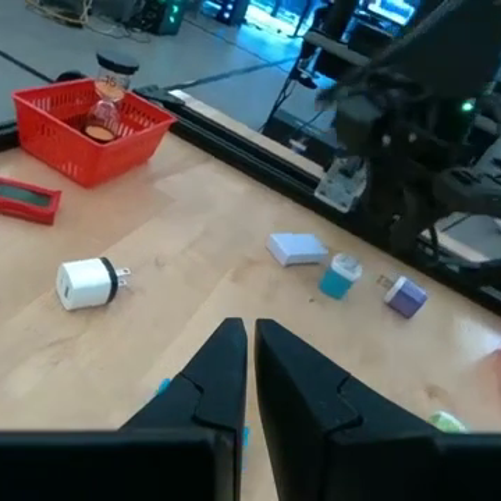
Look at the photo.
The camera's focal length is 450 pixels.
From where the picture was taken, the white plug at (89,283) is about 30.8cm away.
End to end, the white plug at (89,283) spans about 5.7cm.
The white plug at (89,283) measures 3.3cm across.
